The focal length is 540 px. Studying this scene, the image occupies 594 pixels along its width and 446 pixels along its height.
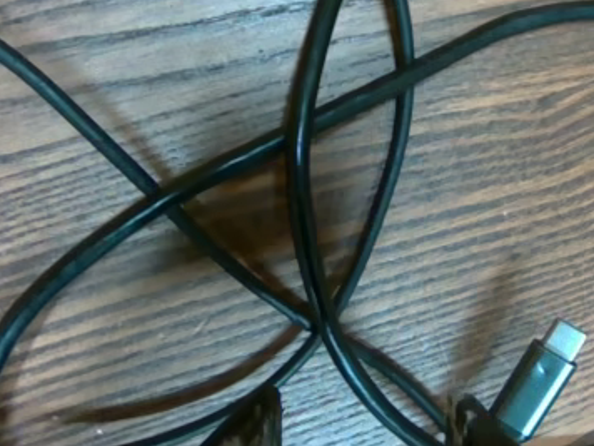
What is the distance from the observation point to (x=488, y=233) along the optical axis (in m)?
0.13

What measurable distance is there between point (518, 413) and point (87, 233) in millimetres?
106

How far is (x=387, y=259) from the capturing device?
132mm

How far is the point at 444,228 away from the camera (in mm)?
132

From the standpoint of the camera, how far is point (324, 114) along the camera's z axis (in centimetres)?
12.2

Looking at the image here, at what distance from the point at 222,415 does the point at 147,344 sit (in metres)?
0.03

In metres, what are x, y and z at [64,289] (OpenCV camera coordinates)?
(-0.051, 0.015, 0.129)

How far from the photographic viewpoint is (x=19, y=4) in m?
0.12

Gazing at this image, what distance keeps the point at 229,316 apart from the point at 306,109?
0.05 m

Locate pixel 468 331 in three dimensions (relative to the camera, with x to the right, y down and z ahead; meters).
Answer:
(0.045, 0.028, 0.137)

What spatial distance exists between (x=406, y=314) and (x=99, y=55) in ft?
0.30

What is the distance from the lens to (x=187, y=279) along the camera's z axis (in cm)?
13.0

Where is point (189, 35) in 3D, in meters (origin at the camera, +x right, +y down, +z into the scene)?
(-0.023, -0.040, 0.121)

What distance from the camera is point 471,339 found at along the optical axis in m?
0.14

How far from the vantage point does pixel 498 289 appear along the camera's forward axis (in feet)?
0.44

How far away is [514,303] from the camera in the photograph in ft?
0.45

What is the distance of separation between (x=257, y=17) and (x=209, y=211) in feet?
0.14

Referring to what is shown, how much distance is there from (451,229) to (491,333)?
0.03 meters
